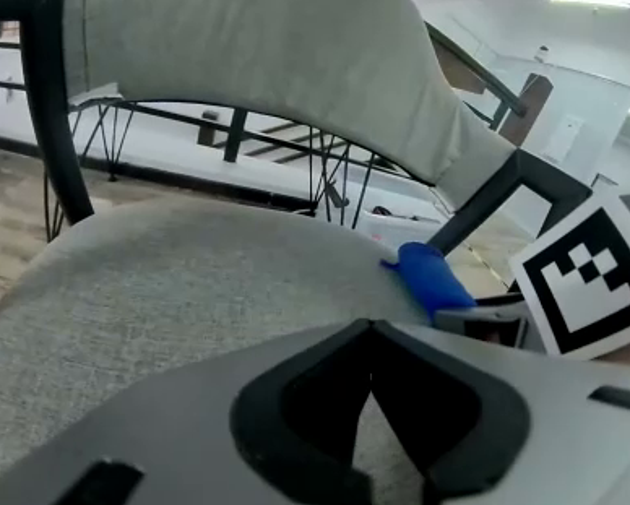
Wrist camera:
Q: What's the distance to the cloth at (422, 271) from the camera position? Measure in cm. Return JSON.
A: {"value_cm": 23.9}
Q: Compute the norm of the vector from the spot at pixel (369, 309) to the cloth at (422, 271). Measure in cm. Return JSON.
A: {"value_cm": 7.4}
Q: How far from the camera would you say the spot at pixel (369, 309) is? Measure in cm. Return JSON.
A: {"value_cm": 21.3}
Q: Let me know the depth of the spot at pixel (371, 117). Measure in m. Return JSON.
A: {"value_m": 0.309}
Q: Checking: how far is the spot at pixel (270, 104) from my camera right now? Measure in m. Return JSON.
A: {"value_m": 0.294}
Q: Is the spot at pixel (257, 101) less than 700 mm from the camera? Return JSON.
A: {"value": true}
